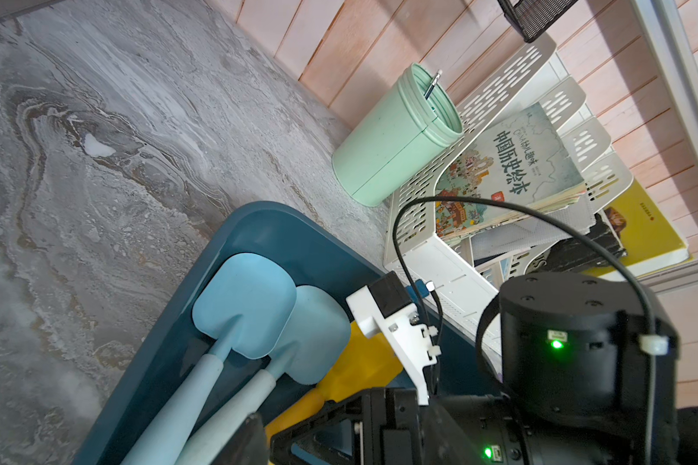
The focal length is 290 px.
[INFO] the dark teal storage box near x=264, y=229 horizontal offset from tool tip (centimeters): 7 to the left
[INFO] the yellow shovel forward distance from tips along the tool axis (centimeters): 11
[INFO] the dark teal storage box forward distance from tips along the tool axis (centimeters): 16
